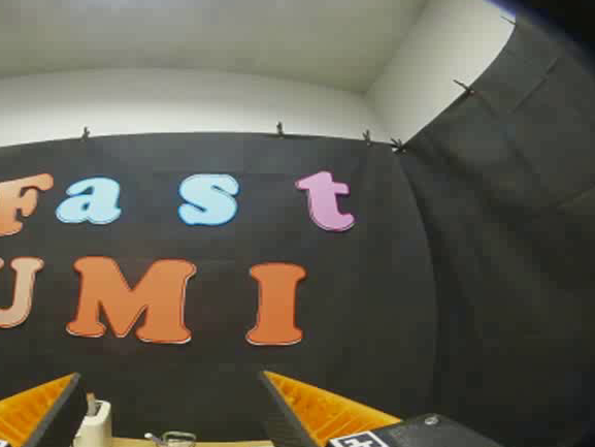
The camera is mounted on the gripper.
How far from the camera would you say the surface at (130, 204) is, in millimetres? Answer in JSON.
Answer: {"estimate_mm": 1005}
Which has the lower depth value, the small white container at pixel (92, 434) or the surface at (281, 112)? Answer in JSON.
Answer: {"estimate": "small white container at pixel (92, 434)"}
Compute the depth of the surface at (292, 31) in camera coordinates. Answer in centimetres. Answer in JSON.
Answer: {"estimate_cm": 194.9}
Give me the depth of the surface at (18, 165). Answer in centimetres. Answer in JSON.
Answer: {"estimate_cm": 95.8}
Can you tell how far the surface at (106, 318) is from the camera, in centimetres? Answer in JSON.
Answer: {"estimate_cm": 83.7}
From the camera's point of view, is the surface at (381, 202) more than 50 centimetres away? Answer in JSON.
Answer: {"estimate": true}
